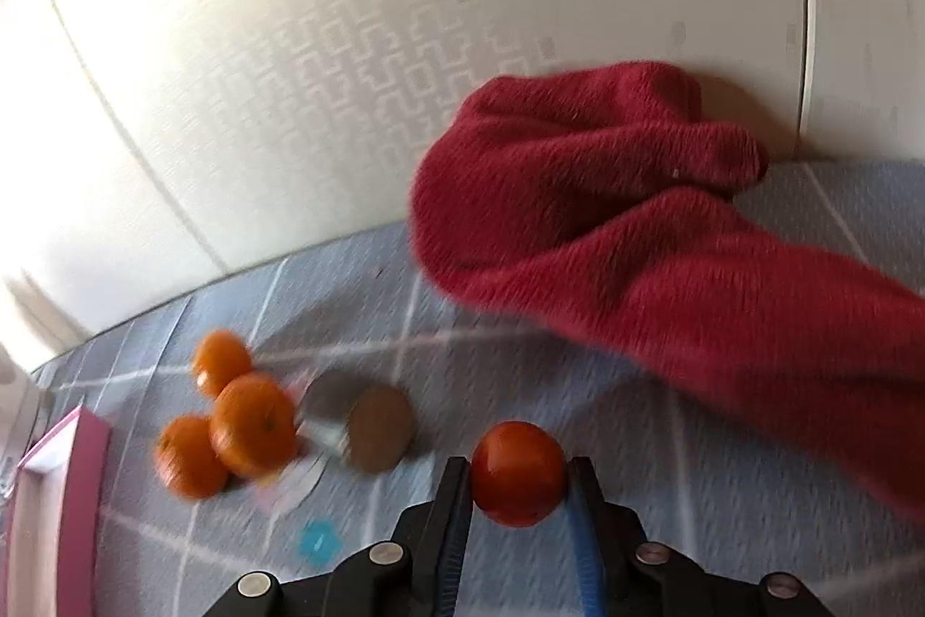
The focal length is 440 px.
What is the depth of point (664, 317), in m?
0.111
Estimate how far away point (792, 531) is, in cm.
10.5
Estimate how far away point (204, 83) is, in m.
0.160
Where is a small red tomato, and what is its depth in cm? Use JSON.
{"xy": [517, 461], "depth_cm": 10.9}
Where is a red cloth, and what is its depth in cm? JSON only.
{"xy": [572, 203], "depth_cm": 12.4}
